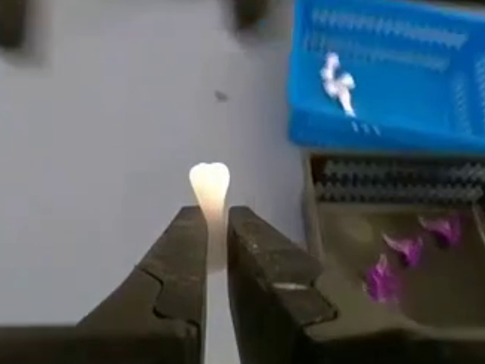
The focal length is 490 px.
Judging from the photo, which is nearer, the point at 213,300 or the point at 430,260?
the point at 213,300

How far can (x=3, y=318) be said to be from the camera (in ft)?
0.902

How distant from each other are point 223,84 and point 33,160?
15.6 centimetres

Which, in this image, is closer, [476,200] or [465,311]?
[465,311]

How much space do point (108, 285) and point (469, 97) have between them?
0.978ft

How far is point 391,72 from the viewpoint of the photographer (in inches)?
16.36

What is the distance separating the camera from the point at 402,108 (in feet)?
1.315

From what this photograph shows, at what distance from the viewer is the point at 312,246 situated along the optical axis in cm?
30.1

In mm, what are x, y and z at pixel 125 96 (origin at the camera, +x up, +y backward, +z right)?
(65, -361, -89)

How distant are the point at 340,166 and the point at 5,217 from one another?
0.717ft

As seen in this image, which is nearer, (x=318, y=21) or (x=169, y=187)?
(x=169, y=187)

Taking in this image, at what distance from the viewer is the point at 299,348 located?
66mm

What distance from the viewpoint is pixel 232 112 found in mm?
372

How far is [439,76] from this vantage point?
1.370 ft

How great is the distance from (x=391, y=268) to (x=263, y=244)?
0.270 metres

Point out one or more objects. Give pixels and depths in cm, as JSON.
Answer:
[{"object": "small white trinket", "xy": [209, 188], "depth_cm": 10.7}, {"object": "black basket", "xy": [433, 260], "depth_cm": 34.6}, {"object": "blue basket", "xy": [403, 70], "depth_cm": 41.8}]

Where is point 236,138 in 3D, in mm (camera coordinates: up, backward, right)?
(33, -363, -5)

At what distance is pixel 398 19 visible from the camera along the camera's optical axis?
38.4cm
